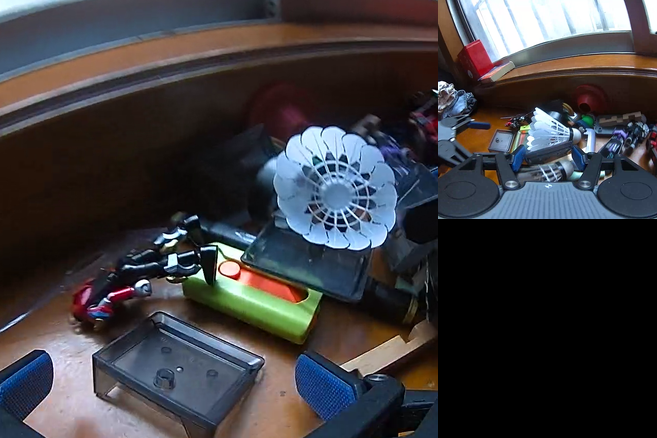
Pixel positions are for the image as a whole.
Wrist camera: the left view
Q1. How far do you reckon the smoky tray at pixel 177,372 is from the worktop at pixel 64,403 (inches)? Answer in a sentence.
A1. The worktop at pixel 64,403 lies at a distance from the smoky tray at pixel 177,372 of about 2.2 in.

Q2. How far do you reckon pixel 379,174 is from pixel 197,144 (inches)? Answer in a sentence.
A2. Pixel 197,144 lies at a distance from pixel 379,174 of about 5.0 in.

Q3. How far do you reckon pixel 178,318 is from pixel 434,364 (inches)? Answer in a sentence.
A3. Pixel 434,364 lies at a distance from pixel 178,318 of about 5.5 in.

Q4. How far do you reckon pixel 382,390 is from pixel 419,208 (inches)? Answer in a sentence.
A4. Pixel 419,208 lies at a distance from pixel 382,390 of about 3.6 in.

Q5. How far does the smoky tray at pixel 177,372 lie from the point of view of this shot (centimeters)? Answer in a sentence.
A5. The smoky tray at pixel 177,372 sits 15.8 cm from the camera.

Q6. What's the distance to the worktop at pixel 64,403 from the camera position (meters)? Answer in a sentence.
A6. From where the picture was taken, the worktop at pixel 64,403 is about 0.155 m away.

